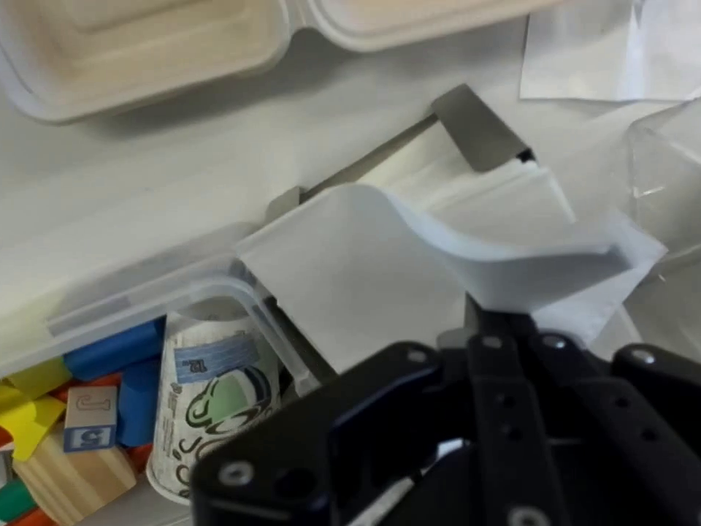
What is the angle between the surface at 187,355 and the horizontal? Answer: roughly 31 degrees
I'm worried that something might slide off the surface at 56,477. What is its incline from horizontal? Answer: roughly 17 degrees
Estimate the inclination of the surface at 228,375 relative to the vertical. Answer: roughly 67 degrees
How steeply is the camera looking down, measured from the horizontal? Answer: roughly 60 degrees
